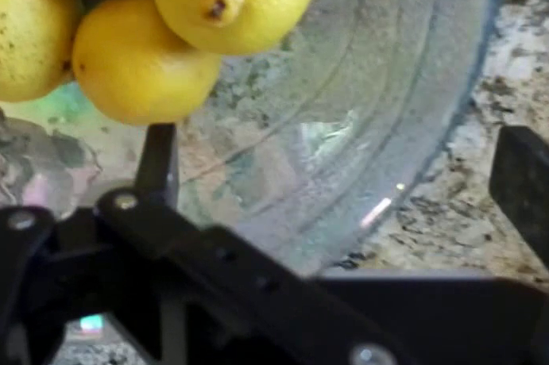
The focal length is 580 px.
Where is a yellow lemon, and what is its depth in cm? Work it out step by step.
Position in the image: (146, 76)
Edges: (85, 15), (190, 112)
Size in pixels = √((190 - 85)² + (112 - 15)²) = 143 px
Physical size ≈ 5.6 cm
Distance = focal length · physical size / size in pixels = 580 · 5.6 / 143 = 22.7 cm
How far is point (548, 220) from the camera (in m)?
0.133
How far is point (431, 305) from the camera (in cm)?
9.0
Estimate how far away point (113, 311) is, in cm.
11.7
